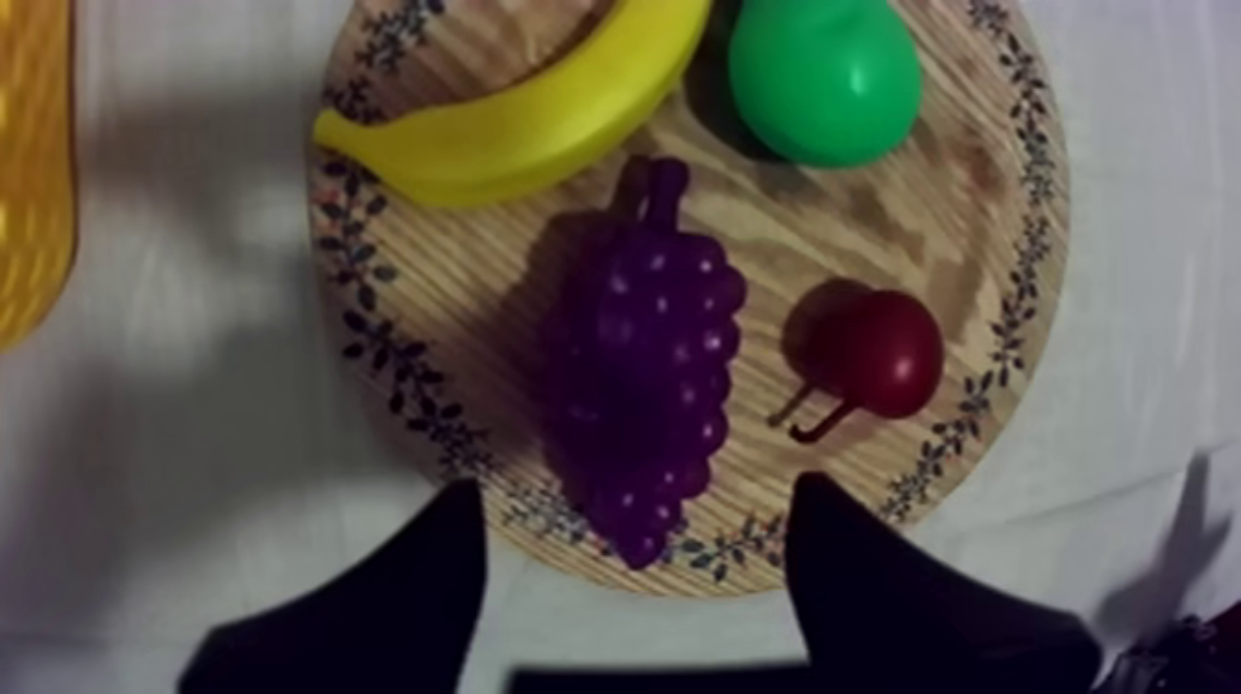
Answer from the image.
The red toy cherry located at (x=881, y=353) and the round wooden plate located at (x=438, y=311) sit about 0.157 metres from each other.
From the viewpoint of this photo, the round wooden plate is 0.244 metres away.
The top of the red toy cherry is 0.050 metres above the tabletop.
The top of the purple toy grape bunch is 0.053 metres above the tabletop.
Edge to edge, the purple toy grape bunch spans 0.057 metres.
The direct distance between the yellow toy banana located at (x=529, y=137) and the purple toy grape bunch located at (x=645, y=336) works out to 0.070 metres.
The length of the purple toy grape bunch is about 0.131 metres.
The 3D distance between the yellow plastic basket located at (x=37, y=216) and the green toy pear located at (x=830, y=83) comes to 0.252 metres.
